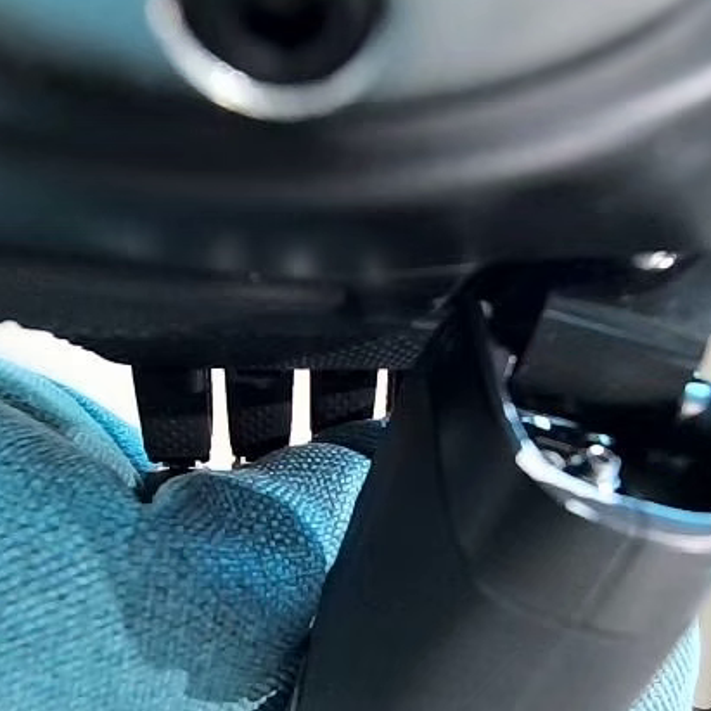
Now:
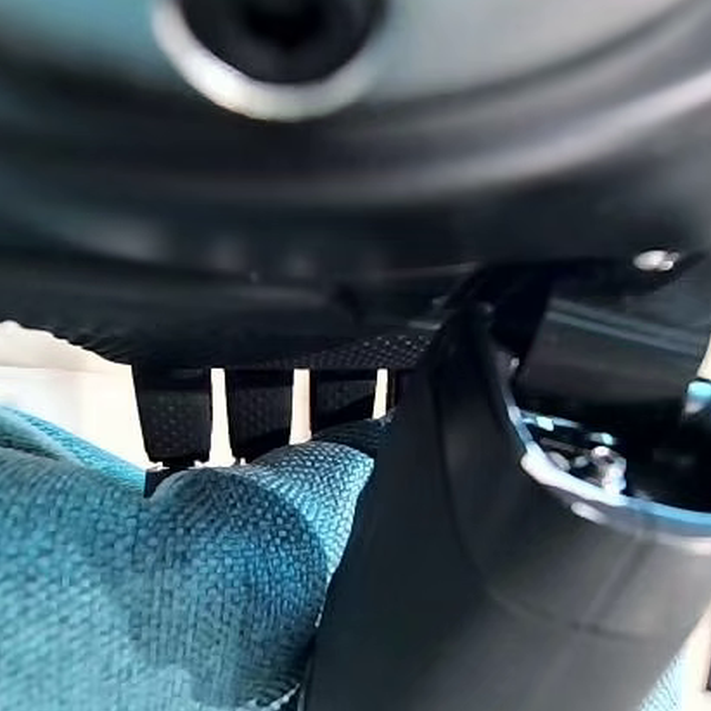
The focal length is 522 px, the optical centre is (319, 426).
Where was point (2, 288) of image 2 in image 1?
on the gripper
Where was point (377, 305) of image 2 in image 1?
on the gripper
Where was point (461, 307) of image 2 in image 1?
on the gripper
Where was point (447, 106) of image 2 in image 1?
on the gripper
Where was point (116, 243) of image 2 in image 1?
on the gripper
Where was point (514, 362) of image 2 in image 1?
on the gripper
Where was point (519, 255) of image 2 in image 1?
on the gripper
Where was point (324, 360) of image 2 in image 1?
on the gripper
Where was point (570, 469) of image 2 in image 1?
on the gripper
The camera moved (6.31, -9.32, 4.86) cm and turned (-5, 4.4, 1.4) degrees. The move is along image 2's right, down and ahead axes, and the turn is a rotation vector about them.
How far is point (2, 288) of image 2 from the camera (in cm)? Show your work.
Match in image 1: it moves with the camera, so can't triangulate
Depth ≈ 7.7 cm
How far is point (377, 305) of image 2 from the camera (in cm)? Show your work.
Match in image 1: it moves with the camera, so can't triangulate
Depth ≈ 8.2 cm
